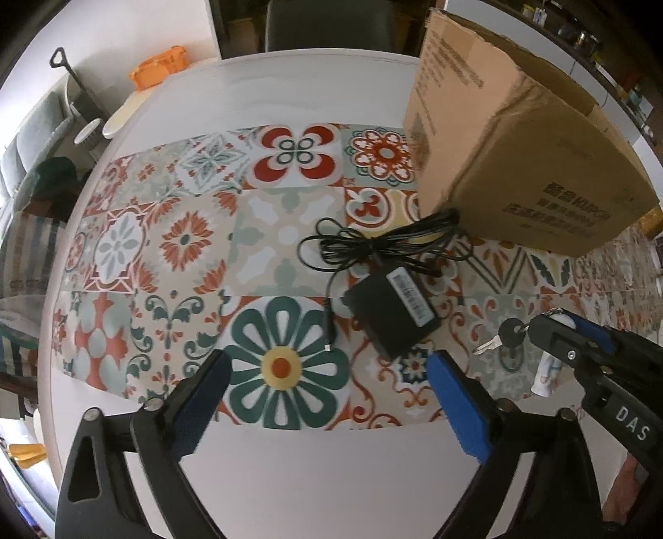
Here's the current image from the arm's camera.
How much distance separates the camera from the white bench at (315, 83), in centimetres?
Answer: Roughly 28.5 centimetres.
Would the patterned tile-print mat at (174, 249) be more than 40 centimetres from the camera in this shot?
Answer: No.
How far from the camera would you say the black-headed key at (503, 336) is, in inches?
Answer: Roughly 5.1 inches.
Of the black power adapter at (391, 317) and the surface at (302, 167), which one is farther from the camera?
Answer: My answer is the surface at (302, 167).
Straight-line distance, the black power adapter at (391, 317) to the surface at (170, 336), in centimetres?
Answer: Around 16.2 centimetres.
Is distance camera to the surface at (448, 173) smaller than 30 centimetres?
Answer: Yes.
